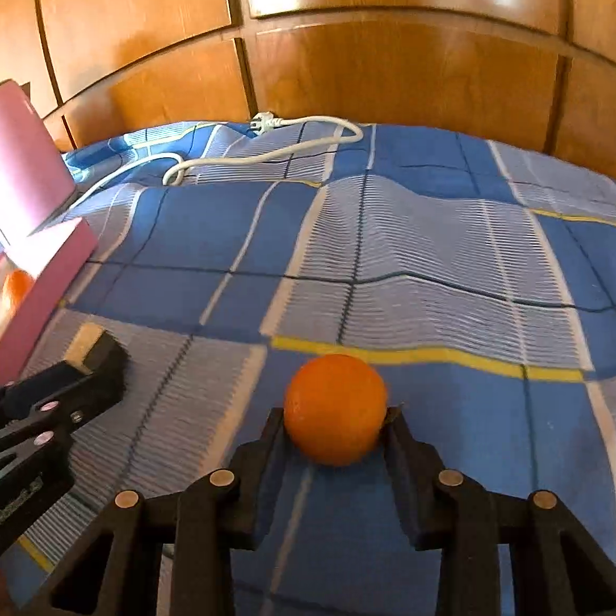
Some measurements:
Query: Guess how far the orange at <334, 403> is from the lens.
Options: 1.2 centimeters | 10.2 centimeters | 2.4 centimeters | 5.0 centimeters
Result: 10.2 centimeters
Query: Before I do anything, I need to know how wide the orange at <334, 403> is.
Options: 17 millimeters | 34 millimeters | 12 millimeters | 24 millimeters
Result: 34 millimeters
